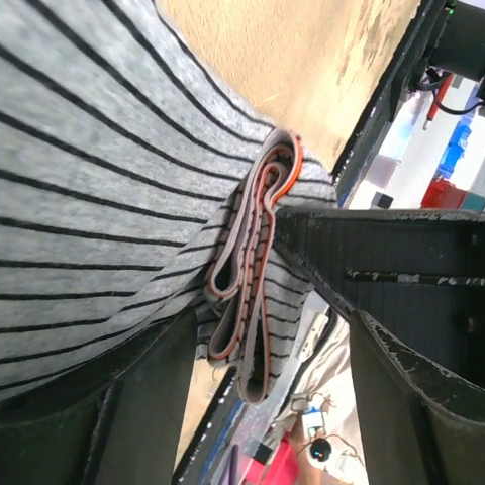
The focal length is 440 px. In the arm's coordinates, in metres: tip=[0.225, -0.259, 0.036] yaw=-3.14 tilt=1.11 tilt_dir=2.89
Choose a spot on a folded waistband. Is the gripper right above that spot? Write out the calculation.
Folded waistband: at (248, 293)
Going straight down, the gripper lands at: (265, 313)
Gap right in the picture ≈ 0.000 m
Gap up in the picture ≈ 0.009 m
Picture right, in the arm's axes = (cos(yaw), sin(yaw)) = (cos(-3.14), sin(-3.14)) = (-1.000, -0.002)
Picture up, in the arm's axes = (-sin(yaw), cos(yaw)) = (0.002, -1.000)
Move = gap right × picture right + gap up × picture up = 0.000 × (-1.000, -0.002) + 0.009 × (0.002, -1.000) = (0.000, -0.009) m
Goal = tip + move = (0.225, -0.259) + (0.000, -0.009) = (0.225, -0.268) m
Length of the move = √(0.000² + (-0.009)²) = 0.009 m
Lined up (within 0.02 m)? 0.009 < 0.02, so yes
